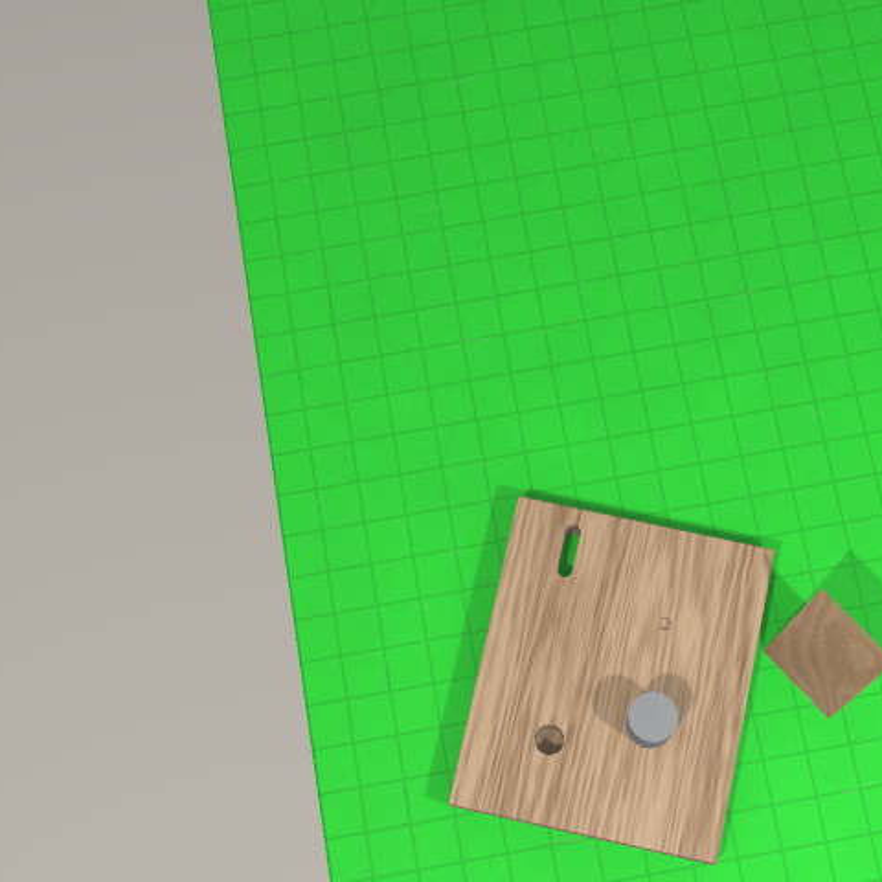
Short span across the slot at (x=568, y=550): 0.9 cm
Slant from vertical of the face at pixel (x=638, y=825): 90 degrees
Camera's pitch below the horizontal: 74 degrees
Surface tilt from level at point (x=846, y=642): 71 degrees
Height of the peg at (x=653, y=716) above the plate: 3.7 cm
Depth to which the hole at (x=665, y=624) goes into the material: 0.4 cm
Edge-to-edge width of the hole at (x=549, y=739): 1.7 cm
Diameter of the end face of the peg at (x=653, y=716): 2.7 cm
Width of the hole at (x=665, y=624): 0.8 cm
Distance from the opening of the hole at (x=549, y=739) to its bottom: 2.0 cm
